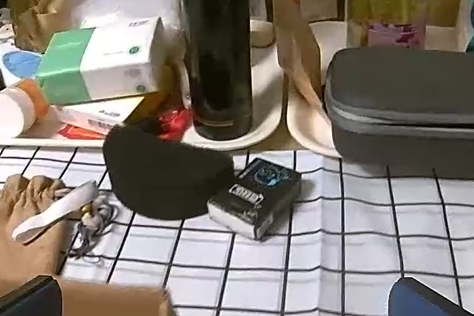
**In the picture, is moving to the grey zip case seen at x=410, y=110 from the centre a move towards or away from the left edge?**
away from

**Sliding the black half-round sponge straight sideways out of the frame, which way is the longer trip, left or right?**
right

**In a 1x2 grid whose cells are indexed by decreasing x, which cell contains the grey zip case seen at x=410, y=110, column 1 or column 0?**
column 0

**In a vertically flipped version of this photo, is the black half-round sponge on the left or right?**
left

